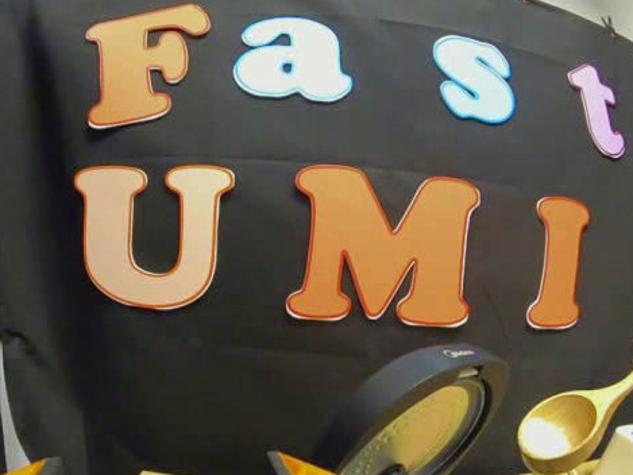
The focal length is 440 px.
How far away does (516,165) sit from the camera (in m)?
0.846

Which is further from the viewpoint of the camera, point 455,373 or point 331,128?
point 331,128

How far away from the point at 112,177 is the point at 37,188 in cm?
19.8

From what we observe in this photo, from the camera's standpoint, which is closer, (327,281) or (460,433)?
(460,433)

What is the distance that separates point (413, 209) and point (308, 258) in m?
0.227

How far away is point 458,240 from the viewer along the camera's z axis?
81.5 centimetres

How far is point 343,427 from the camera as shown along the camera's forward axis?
1.077ft

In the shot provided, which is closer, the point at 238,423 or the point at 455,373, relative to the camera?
the point at 455,373

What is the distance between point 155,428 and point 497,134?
3.312ft

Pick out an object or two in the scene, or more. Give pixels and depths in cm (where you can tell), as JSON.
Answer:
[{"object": "open rice cooker", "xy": [419, 432], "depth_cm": 39.4}, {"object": "wooden spoon", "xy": [574, 431]}]

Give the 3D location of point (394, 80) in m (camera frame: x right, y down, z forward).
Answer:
(0.184, -0.357, 0.832)

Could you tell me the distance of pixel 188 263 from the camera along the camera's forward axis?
0.780 m

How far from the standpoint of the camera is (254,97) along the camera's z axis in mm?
802

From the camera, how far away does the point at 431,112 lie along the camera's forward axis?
833 mm

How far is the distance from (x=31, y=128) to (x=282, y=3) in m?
0.649

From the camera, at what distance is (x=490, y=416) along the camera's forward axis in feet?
1.398

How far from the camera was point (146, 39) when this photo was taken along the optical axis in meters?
0.790

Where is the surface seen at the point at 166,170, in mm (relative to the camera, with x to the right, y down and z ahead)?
(-278, -149, 779)
